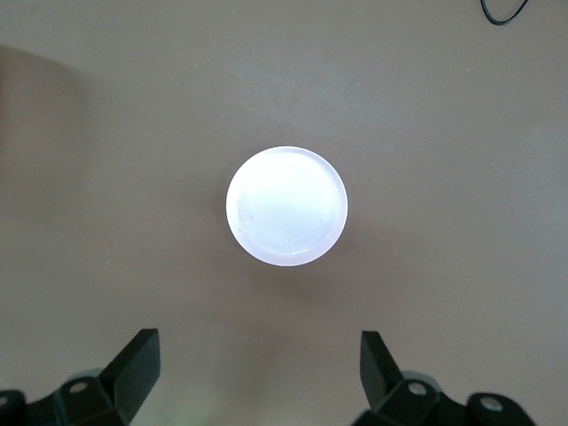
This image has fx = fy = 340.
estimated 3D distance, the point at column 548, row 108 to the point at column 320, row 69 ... 338 millimeters.
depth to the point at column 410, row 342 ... 575 millimeters.
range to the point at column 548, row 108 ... 498 millimeters.
